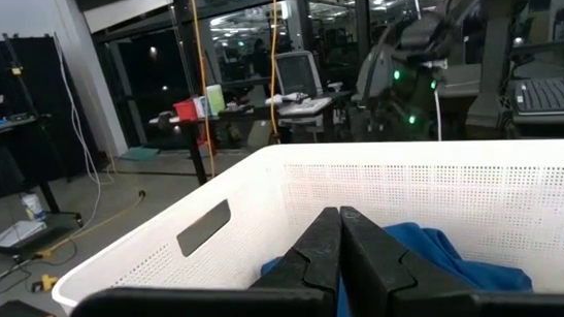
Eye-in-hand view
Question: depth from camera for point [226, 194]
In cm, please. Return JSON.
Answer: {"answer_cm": 37.3}

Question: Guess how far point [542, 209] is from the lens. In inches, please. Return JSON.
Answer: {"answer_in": 12.6}

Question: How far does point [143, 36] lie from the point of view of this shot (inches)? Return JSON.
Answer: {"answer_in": 155.9}

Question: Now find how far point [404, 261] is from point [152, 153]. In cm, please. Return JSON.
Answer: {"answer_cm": 457.4}

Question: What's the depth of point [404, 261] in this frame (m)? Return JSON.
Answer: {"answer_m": 0.066}

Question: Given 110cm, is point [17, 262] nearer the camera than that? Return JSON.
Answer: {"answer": false}

